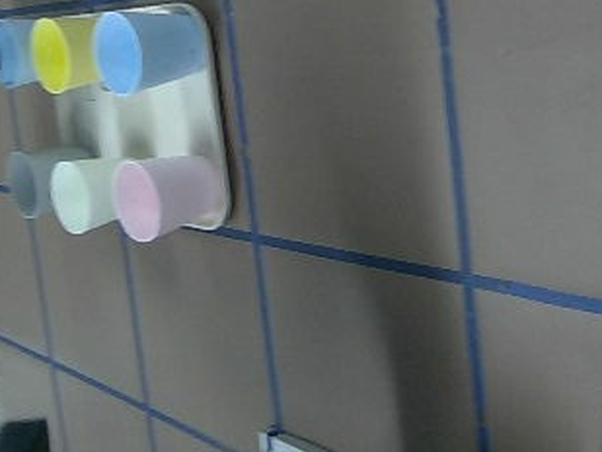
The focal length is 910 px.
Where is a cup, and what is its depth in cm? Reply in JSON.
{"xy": [162, 195], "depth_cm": 81.6}
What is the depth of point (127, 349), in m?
1.076
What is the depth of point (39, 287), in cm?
123.6
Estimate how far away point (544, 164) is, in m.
0.597
